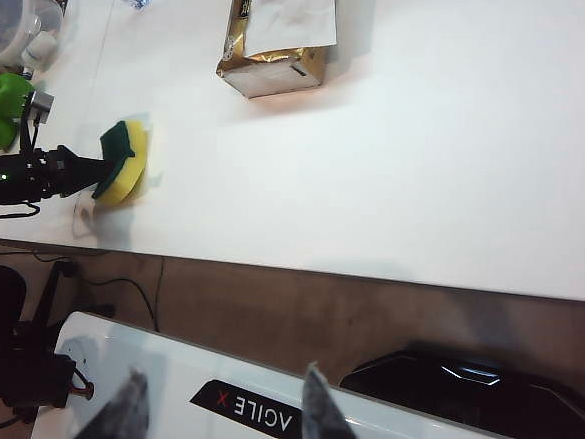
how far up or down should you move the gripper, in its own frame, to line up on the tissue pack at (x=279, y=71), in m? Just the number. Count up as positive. -0.040
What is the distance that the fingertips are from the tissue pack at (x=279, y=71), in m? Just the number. 0.365
